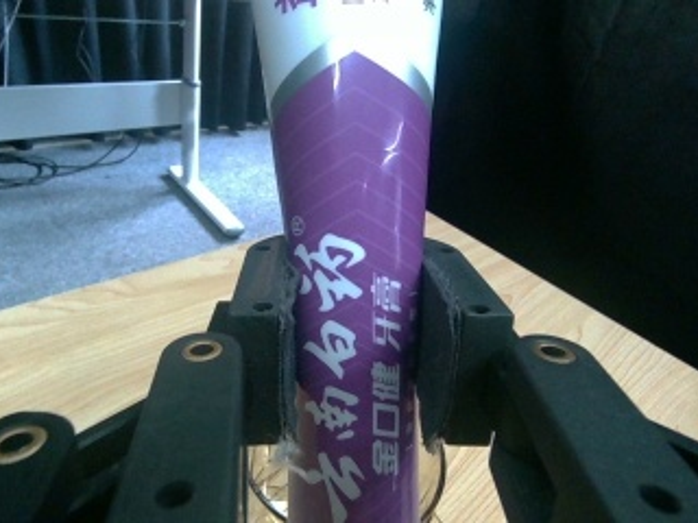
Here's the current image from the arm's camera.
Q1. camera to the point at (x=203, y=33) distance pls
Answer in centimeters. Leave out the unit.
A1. 194.9

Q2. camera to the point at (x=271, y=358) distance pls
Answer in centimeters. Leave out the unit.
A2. 7.8

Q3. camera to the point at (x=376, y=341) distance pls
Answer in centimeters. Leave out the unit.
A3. 8.9

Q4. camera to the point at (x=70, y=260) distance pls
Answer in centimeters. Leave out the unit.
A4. 127.0

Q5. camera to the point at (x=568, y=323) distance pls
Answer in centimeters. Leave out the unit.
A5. 44.4

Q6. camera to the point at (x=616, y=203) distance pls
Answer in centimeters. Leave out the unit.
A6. 111.6

